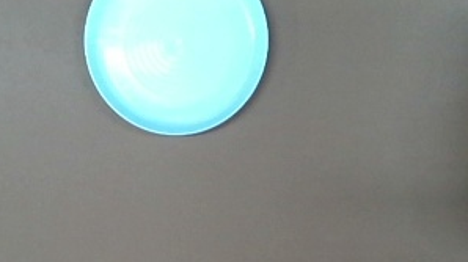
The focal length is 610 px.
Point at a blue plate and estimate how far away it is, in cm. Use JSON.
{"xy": [175, 35], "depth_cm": 62.2}
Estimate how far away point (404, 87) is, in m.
0.63
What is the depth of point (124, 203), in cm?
66.4
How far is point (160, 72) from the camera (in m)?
0.63
